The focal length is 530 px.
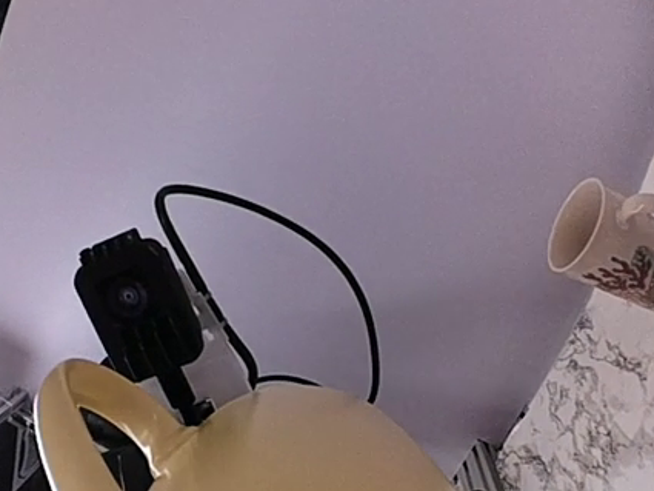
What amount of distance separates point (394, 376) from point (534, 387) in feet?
0.69

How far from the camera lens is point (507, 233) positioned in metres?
0.68

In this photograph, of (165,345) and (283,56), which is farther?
(283,56)

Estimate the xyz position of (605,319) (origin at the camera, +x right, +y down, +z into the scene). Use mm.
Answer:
(329, 82, 563)

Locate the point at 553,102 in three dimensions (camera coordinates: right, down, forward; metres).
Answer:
(0.303, -0.192, 0.650)

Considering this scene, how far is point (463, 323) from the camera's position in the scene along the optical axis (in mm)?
706

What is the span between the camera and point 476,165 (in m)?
0.67

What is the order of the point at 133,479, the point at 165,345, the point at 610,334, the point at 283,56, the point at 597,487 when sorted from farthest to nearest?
1. the point at 283,56
2. the point at 610,334
3. the point at 597,487
4. the point at 165,345
5. the point at 133,479

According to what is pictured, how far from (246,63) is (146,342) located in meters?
0.55

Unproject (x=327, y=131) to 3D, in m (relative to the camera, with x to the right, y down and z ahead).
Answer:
(0.001, -0.147, 0.676)

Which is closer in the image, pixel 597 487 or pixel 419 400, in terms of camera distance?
pixel 597 487

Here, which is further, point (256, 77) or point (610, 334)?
point (256, 77)

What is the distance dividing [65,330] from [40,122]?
0.32 metres

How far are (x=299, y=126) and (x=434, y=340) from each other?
0.34 meters

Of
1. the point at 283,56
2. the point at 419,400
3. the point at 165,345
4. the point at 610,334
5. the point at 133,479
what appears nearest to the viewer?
the point at 133,479

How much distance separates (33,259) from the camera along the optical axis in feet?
2.41

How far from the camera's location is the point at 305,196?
0.69 m

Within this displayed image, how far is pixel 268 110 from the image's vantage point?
0.68m

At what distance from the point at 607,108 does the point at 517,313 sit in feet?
1.02

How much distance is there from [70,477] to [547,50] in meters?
0.72

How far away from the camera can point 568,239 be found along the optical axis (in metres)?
0.47

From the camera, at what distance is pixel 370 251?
69.8cm

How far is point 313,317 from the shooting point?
722 millimetres
